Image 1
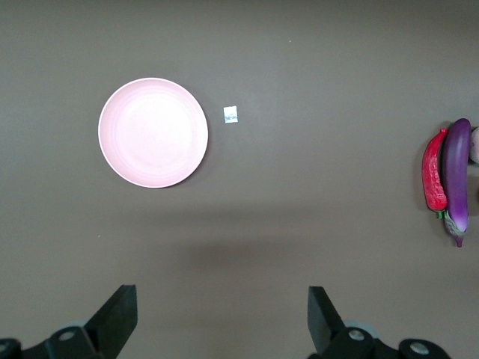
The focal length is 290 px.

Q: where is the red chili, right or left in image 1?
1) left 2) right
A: 2
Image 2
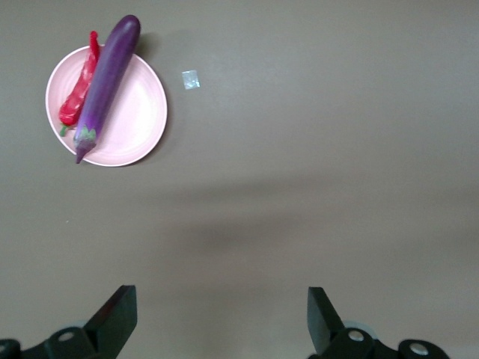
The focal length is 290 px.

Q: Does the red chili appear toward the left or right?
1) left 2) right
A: 1
